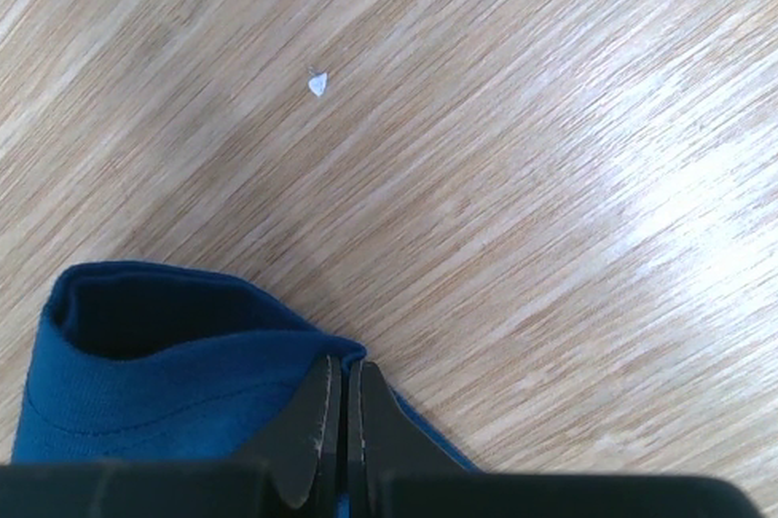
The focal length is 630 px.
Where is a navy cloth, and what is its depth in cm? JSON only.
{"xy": [161, 362], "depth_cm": 14.9}
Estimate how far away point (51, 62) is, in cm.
14.2
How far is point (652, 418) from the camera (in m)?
0.146
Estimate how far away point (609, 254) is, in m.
0.136
